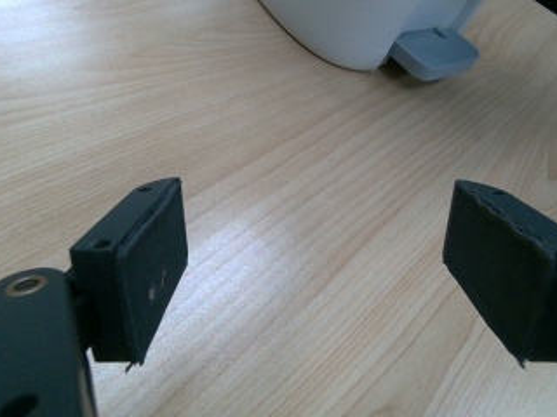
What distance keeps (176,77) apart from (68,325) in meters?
0.20

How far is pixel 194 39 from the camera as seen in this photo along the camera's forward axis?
255mm

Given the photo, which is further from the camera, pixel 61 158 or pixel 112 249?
pixel 61 158

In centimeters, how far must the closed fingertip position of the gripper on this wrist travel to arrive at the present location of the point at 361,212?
10.1

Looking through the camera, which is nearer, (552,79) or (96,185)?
(96,185)

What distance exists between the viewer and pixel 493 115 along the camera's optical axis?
0.947 feet

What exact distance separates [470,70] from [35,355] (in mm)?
360

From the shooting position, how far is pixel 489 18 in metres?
0.39

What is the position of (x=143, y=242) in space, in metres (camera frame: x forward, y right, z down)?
(0.082, -0.029, 0.007)

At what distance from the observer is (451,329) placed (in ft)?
0.59

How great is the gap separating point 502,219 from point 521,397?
0.14m

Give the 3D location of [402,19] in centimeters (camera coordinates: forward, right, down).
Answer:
(24.5, 8.2, -12.5)

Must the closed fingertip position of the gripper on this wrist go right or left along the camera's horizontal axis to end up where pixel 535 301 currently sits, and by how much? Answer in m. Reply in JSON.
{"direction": "right", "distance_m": 0.036}

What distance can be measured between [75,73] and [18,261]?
115mm

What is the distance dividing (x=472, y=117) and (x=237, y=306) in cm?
23.1

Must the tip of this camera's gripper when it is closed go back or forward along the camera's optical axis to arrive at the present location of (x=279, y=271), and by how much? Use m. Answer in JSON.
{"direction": "forward", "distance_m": 0.067}

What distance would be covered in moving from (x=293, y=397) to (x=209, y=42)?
0.22m

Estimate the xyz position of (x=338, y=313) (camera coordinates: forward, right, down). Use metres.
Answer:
(0.173, 0.028, 0.048)

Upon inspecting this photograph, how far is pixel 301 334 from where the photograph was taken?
0.16m

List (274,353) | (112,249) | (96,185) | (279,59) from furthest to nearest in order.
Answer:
(279,59)
(96,185)
(274,353)
(112,249)

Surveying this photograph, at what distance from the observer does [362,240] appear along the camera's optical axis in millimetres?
197

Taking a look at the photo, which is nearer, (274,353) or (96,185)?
(274,353)

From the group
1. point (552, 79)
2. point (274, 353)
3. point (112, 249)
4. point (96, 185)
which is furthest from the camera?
point (552, 79)

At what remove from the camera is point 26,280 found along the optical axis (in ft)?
0.24

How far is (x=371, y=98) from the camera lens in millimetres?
265

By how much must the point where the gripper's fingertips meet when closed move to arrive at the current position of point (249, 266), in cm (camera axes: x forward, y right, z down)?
(6.5, -2.7, 2.5)

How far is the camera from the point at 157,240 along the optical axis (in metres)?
0.09
